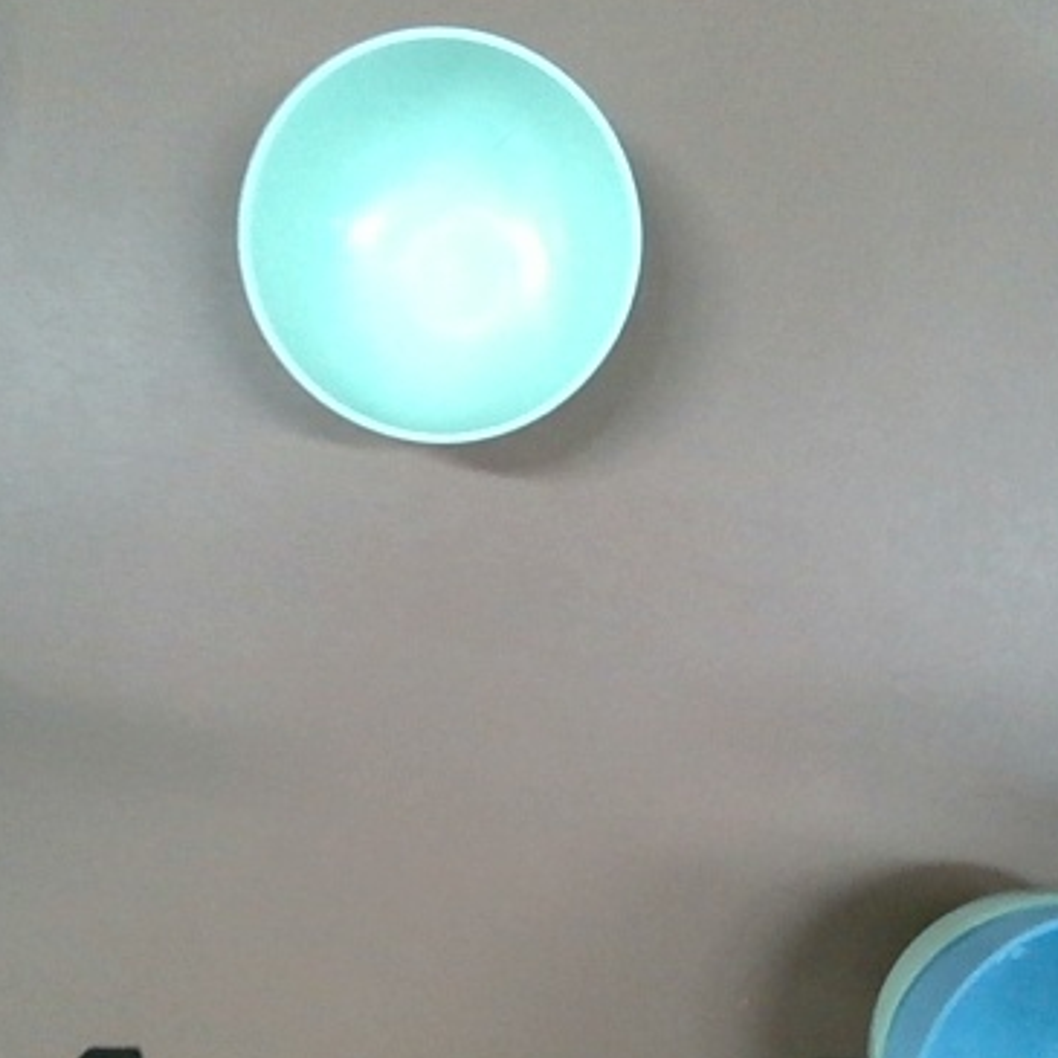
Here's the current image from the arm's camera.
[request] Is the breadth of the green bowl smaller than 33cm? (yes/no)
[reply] yes
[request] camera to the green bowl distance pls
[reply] 42.1cm
